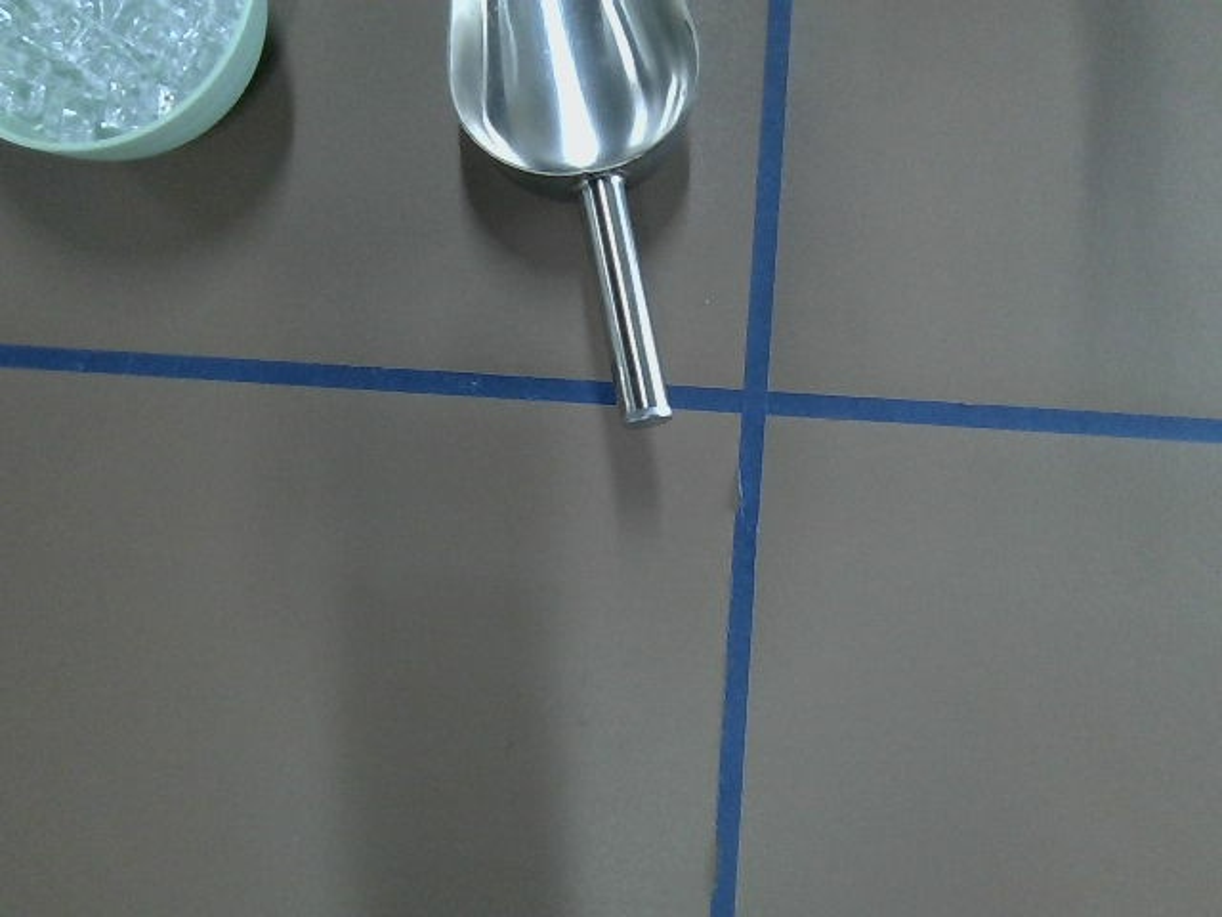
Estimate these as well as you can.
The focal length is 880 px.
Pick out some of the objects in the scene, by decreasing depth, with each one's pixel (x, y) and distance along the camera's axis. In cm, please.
- metal scoop: [575, 94], 35.4 cm
- clear plastic piece: [73, 71], 34.2 cm
- light green bowl: [224, 86], 33.4 cm

